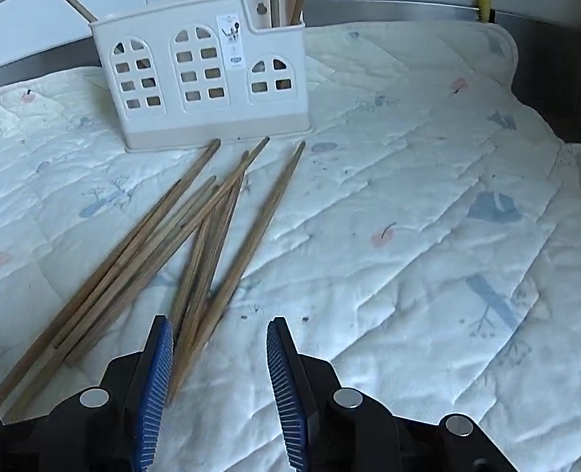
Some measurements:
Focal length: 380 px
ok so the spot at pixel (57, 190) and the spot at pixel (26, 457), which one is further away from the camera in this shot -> The spot at pixel (57, 190)
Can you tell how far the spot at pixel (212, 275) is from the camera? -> 22.0 centimeters
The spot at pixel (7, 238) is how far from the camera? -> 26.1 centimeters
